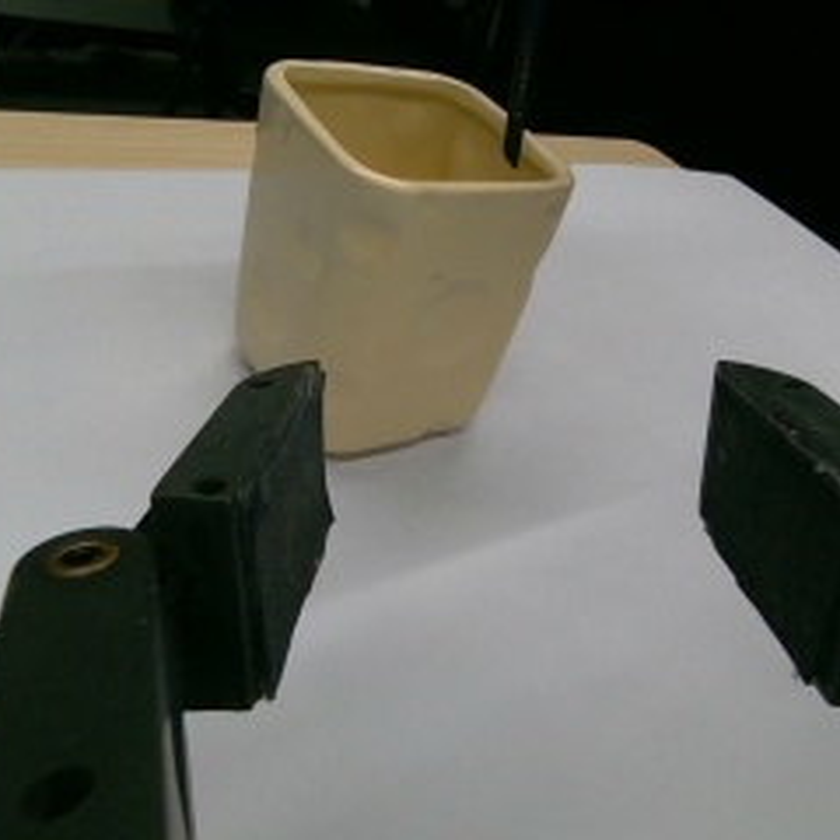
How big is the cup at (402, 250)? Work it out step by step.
True size ≈ 13.5 cm
Edge pixels: (377, 448), (425, 70)
Apparent size = sqrt((425 - 377)^2 + (448 - 70)^2) = 381 px
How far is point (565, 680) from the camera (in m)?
0.234
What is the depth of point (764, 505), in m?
0.093
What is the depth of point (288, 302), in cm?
24.4
